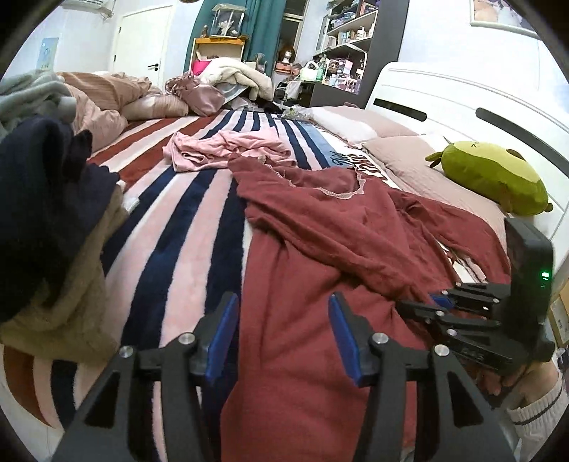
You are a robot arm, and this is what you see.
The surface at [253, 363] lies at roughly 137 mm from the camera.
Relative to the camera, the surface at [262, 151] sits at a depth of 447 mm.
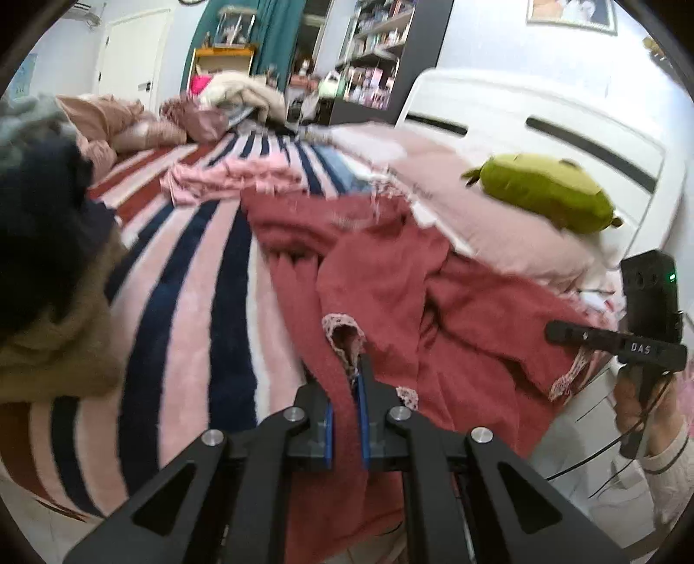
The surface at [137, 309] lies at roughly 184 mm from the camera.
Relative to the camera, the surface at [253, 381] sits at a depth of 172 mm.
